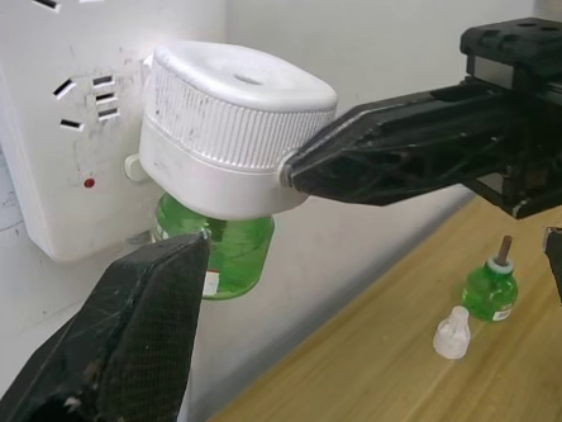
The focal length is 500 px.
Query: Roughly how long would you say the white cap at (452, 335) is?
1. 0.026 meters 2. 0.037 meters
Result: 2
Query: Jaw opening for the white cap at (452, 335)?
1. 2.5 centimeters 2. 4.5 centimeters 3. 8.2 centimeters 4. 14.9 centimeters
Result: 1
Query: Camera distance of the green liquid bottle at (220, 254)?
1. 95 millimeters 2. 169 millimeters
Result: 2
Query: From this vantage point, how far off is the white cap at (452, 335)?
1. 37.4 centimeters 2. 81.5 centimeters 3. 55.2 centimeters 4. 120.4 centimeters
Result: 1
